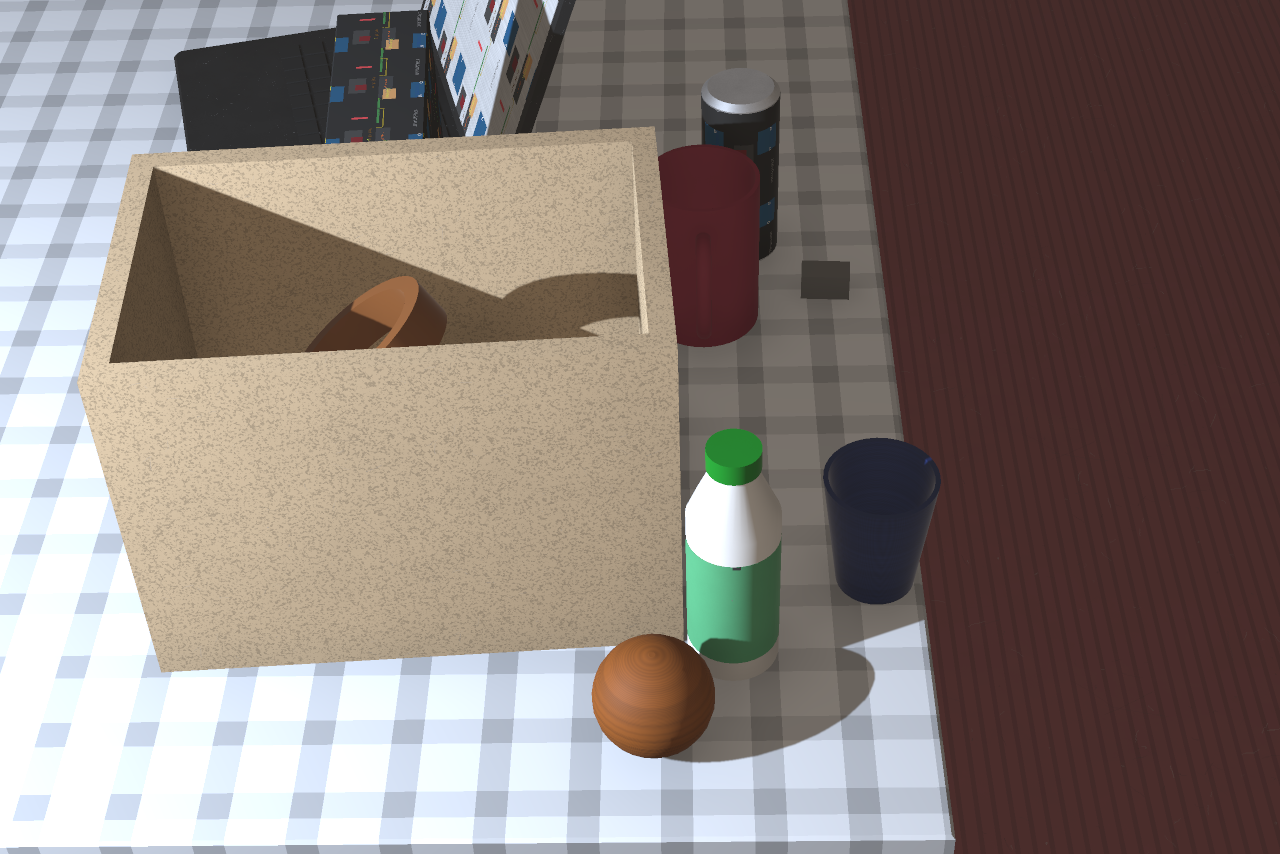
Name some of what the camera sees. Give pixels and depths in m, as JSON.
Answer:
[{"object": "mug", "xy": [711, 242], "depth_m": 1.276}, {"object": "ball", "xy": [653, 696], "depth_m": 1.035}]

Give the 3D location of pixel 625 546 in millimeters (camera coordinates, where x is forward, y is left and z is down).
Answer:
(1085, 8, 65)

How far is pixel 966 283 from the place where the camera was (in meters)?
2.367

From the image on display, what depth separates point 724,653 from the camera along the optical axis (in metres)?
1.103

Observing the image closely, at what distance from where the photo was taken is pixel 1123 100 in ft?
8.684

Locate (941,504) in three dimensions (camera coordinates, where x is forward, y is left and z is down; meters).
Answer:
(2.091, -0.318, 0.082)

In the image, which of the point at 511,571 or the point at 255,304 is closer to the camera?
the point at 511,571

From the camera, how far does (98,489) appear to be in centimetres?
124.9

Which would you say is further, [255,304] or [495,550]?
[255,304]

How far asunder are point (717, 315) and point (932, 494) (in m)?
0.262

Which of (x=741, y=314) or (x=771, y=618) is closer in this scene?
(x=771, y=618)

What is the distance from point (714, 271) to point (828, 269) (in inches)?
4.24

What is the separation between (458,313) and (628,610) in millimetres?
220

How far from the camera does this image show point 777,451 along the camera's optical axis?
125.7 centimetres

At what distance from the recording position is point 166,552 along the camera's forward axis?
1.070m

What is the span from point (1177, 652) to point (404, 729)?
106.1cm

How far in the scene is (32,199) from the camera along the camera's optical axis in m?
1.484

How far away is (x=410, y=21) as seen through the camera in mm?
1271
